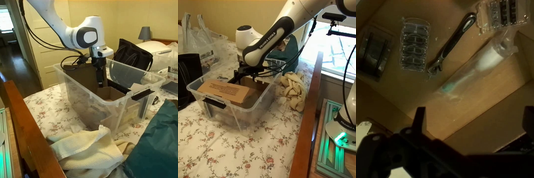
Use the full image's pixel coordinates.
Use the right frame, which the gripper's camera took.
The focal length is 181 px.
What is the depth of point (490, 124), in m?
0.343
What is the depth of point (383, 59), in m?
0.310
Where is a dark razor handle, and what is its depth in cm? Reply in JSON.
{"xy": [453, 41], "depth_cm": 30.8}
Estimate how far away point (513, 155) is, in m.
0.096
